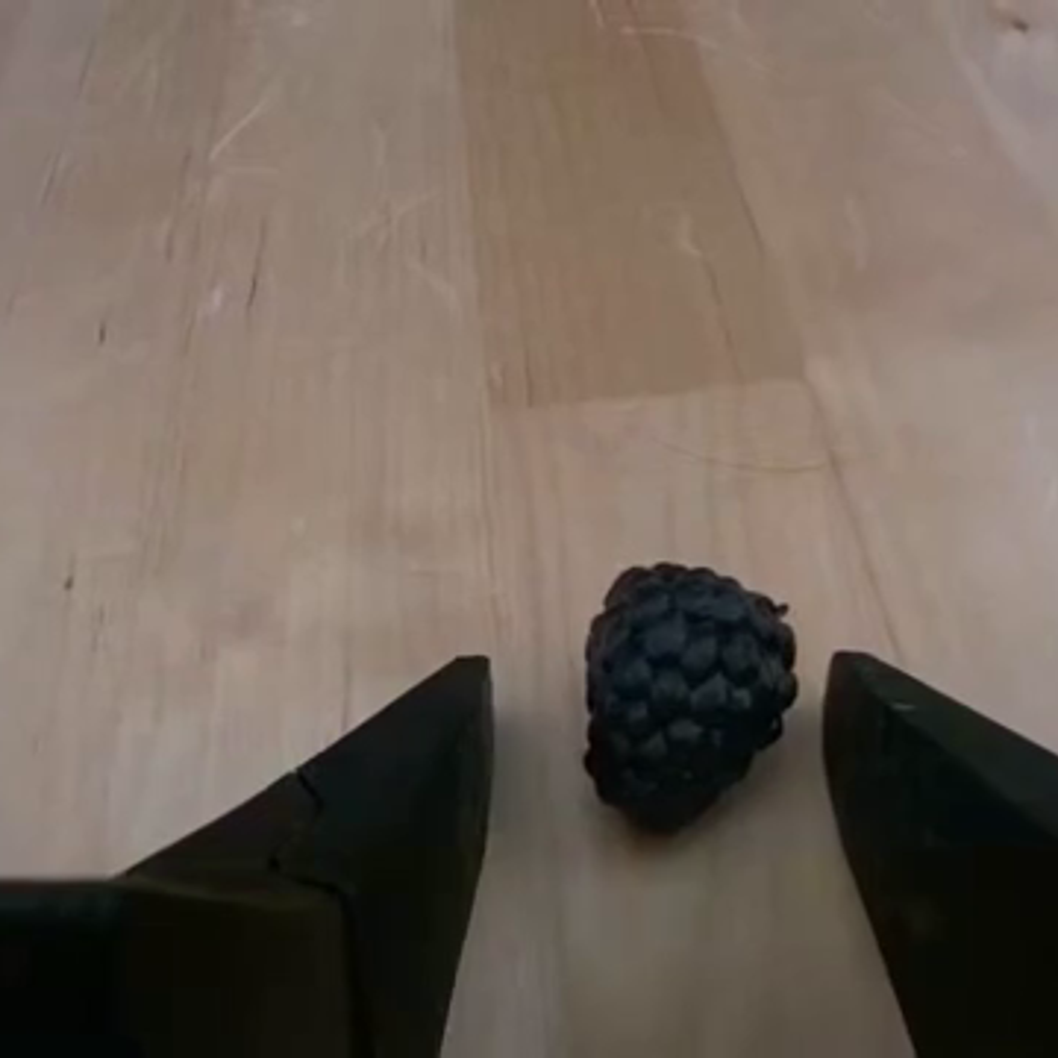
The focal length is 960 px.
gripper opening for the dark berry at (689, 697) (mm) = 21
